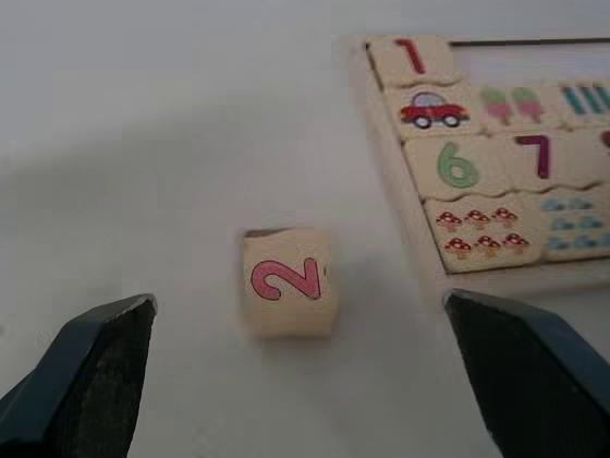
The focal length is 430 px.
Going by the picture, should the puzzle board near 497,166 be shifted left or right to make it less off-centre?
Left.
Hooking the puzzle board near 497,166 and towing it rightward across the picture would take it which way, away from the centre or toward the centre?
Away from the centre.
